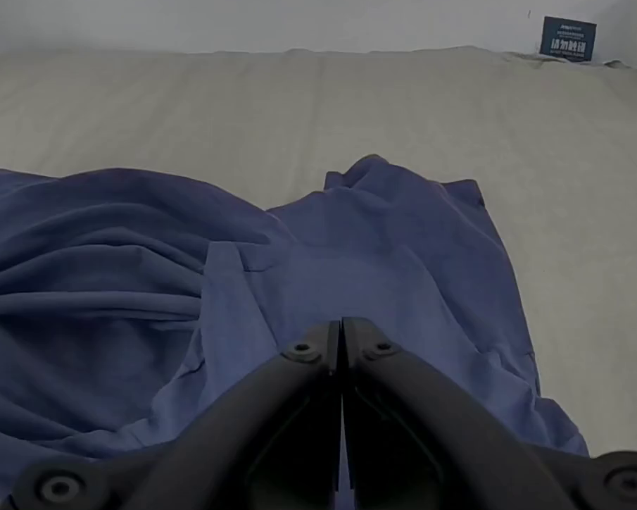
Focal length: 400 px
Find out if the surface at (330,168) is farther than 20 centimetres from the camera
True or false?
true

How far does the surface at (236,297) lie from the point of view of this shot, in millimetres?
roughly 261 millimetres

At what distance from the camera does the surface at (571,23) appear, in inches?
roughly 31.3 inches

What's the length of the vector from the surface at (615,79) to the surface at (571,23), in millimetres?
roughly 253 millimetres

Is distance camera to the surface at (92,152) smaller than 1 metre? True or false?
true

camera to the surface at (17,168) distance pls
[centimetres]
roughly 41.0 centimetres

